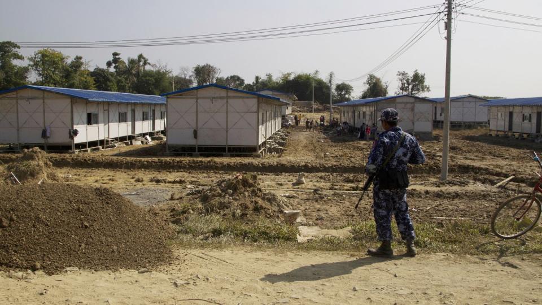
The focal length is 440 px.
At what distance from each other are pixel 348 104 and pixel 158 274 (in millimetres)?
39007

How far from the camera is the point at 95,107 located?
22922mm

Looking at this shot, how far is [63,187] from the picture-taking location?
6840 millimetres

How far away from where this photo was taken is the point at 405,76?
7338cm

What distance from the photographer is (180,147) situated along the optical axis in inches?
848

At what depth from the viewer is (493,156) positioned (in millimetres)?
22016

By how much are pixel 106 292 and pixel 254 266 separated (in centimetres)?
172

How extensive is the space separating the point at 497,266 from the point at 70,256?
5.13 metres

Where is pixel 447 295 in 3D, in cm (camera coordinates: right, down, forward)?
(179, 144, 448)

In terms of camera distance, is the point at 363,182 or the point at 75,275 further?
the point at 363,182

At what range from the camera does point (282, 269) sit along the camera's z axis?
527 centimetres

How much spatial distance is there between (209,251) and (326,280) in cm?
183

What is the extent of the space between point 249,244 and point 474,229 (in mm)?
3692

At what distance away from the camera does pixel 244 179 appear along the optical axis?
381 inches

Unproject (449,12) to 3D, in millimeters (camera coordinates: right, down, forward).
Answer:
(5369, -4212, 13367)

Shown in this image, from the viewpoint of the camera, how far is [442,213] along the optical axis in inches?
373

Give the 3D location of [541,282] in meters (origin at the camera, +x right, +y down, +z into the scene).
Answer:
(2.96, 1.42, 4.85)

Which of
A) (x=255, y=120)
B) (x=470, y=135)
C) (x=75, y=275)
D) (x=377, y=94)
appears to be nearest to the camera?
(x=75, y=275)

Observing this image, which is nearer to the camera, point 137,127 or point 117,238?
point 117,238

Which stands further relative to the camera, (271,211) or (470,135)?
(470,135)

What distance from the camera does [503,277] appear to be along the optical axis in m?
5.01

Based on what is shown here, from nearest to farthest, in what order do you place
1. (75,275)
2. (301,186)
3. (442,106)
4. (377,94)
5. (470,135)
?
(75,275) < (301,186) < (470,135) < (442,106) < (377,94)

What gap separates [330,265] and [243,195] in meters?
4.01
